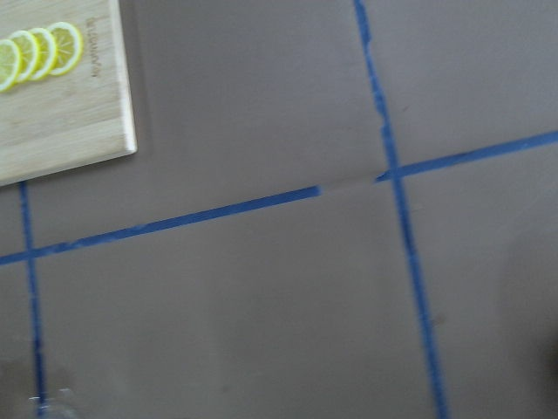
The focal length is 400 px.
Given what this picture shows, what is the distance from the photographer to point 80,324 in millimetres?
406

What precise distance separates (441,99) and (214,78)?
22.8 centimetres

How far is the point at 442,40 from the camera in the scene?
39.3 centimetres

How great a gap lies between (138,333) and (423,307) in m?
0.275

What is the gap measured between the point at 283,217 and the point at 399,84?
0.567 ft

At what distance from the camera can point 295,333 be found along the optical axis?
1.251 feet

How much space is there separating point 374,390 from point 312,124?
256 mm

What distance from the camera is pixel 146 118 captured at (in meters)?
0.424

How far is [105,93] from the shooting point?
0.417 m

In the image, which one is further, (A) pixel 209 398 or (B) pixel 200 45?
(B) pixel 200 45

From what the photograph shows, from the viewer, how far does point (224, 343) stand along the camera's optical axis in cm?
38.8

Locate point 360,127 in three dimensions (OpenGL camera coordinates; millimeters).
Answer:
(79, 79, -394)

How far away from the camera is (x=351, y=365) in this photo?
37.1 centimetres

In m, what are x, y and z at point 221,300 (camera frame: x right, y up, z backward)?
(-0.058, -0.090, -0.393)

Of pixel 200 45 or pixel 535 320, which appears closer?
pixel 535 320

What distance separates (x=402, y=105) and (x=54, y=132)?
35.4 cm

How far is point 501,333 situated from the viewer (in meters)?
0.355

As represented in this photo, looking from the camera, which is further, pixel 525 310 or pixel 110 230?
pixel 110 230

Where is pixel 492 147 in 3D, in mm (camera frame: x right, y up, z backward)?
(199, 56, -377)

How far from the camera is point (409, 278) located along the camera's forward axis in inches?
14.69

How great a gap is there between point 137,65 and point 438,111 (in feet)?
1.033
